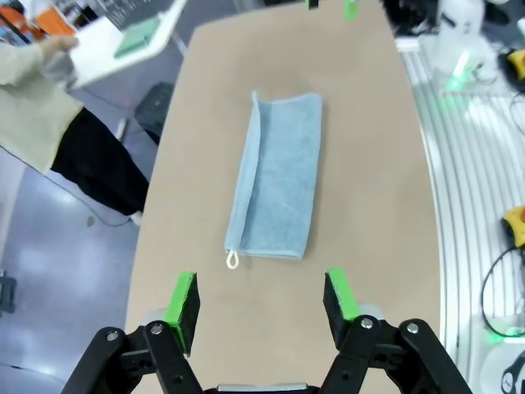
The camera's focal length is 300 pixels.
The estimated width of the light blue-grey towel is 0.153 m.
